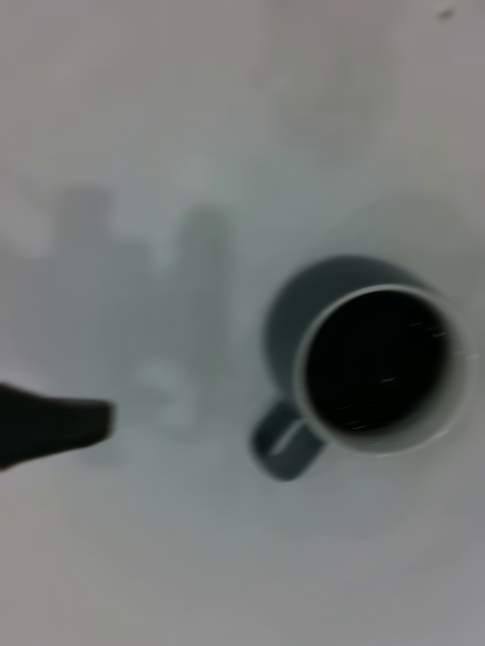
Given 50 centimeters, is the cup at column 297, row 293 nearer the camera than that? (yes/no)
Yes
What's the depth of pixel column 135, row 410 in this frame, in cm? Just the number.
37.4
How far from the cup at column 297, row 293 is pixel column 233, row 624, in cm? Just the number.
23.4
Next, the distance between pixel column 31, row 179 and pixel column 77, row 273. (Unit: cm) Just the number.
5.6
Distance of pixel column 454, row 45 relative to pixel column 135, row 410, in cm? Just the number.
27.8
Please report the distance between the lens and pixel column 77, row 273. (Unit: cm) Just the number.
35.1
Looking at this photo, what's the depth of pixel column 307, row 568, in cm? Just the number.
41.2
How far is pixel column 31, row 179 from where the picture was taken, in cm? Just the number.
33.6
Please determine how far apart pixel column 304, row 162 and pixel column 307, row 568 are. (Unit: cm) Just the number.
26.3
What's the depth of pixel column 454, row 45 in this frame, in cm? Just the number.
34.6
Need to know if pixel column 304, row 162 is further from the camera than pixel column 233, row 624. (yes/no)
No
